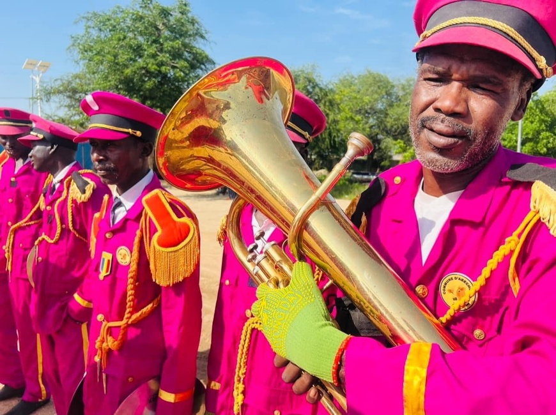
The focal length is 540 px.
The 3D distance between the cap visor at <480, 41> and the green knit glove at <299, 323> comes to 46.8 centimetres.
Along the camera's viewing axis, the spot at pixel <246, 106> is 93.9 centimetres out.
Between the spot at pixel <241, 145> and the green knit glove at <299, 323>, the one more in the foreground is the green knit glove at <299, 323>.
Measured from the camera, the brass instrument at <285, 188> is 82.9 centimetres away.
